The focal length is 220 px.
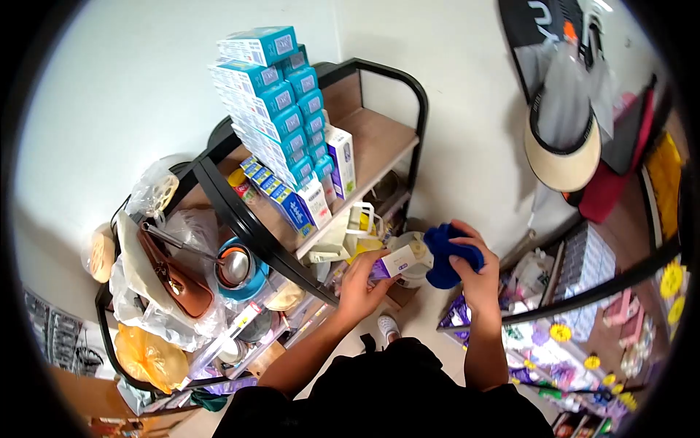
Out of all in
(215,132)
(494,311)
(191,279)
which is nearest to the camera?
(494,311)

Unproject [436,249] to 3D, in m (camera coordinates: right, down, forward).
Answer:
(0.126, 0.053, 0.327)

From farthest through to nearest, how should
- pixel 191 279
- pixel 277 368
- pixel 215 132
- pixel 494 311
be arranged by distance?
pixel 215 132
pixel 191 279
pixel 277 368
pixel 494 311

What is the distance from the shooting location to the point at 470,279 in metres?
0.297

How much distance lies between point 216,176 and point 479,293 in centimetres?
61.1

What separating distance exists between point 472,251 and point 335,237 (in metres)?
0.505

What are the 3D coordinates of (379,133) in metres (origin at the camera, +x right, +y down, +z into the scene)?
(0.091, -0.314, 0.820)

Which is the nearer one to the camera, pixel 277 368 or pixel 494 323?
pixel 494 323

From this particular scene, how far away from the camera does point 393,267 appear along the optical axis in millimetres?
336

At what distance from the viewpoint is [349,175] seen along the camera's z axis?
60.6 centimetres

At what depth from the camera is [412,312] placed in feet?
4.768

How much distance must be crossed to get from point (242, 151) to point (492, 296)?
27.74 inches

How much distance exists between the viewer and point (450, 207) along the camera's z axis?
1122mm

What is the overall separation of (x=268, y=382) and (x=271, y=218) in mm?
491

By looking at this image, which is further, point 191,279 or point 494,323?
point 191,279

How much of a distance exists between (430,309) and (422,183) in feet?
3.003

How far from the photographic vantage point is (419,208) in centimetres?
127.8

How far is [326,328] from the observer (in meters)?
0.364

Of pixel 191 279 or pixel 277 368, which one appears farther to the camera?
pixel 191 279

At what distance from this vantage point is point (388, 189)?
3.753 ft

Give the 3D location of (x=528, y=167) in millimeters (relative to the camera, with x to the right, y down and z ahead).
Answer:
(570, -158, 561)

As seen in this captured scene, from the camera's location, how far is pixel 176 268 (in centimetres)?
42.2

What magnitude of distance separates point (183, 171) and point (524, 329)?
1.250 m
